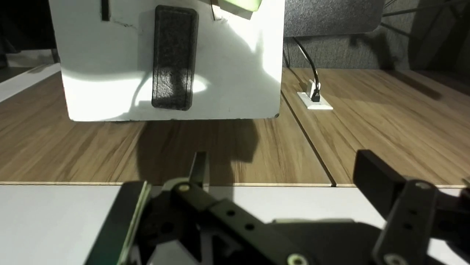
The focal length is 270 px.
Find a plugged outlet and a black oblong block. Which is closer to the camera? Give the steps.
Plugged outlet: at (314, 99), depth ≈ 91.3 cm
Black oblong block: at (174, 55), depth ≈ 35.4 cm
Comparison: 35.4 < 91.3
Answer: black oblong block
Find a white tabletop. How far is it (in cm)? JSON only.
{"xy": [54, 221], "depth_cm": 43.7}
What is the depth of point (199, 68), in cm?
36.5
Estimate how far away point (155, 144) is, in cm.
66.8
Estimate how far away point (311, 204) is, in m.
0.49
